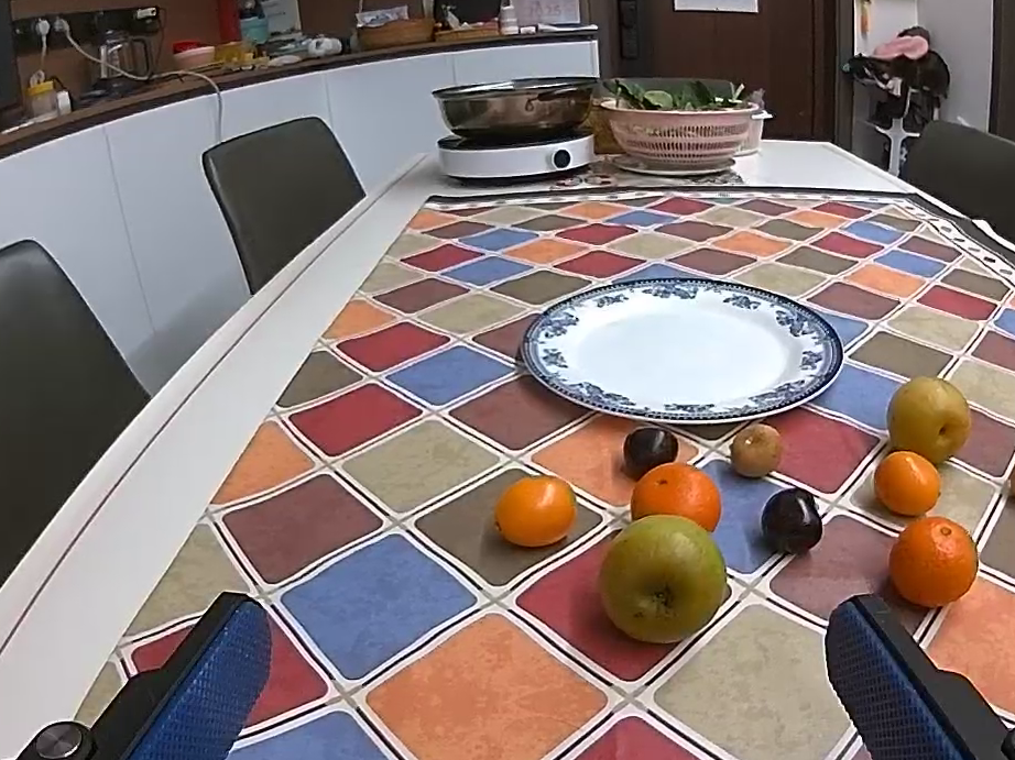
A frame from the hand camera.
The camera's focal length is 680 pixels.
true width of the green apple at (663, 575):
4.8 centimeters.
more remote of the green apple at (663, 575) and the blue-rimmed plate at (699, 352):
The blue-rimmed plate.
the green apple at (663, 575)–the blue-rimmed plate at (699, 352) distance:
25.0 centimeters.
